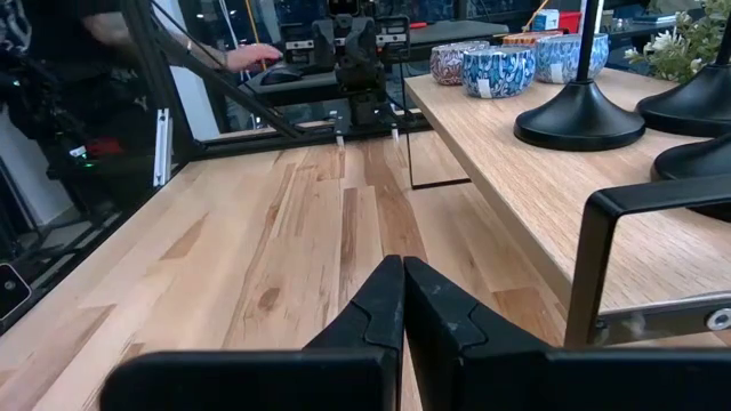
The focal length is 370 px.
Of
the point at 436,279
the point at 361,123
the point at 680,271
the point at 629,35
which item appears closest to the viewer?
the point at 436,279

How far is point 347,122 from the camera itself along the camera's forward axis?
75.8cm

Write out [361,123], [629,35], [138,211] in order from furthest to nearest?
1. [629,35]
2. [361,123]
3. [138,211]

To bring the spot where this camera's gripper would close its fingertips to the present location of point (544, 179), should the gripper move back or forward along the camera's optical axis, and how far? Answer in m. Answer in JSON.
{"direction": "forward", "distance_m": 0.063}

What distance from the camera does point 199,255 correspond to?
0.42 metres

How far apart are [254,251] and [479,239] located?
249 millimetres

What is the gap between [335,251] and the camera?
40.0 cm

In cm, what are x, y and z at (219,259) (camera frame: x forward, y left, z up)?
(41.2, 17.1, -5.9)

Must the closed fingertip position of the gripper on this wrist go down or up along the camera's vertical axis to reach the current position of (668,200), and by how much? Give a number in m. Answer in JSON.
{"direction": "up", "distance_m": 0.020}

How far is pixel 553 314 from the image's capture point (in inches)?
11.38

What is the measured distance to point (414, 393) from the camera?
24.3cm

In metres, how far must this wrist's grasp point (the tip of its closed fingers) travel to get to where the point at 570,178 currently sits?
0.11

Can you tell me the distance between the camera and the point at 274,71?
1.10 metres

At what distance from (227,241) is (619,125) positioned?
0.41 meters

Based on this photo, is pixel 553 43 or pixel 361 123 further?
pixel 361 123

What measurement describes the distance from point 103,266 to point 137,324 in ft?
0.47

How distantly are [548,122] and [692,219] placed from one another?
95mm

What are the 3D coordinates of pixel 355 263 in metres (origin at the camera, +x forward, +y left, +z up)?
(0.379, 0.018, -0.058)

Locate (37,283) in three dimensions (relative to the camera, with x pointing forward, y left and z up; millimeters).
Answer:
(409, 375, -86)

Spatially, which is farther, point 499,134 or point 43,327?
point 43,327

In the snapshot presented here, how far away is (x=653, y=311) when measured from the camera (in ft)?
0.33

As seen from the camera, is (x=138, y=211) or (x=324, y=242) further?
(x=138, y=211)

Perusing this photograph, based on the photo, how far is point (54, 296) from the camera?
388mm

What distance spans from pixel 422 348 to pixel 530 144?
0.17 metres

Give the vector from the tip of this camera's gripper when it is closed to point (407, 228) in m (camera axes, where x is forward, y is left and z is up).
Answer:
(0.317, -0.028, -0.007)

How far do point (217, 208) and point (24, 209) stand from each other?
2749 mm

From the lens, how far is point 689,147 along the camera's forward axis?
165mm
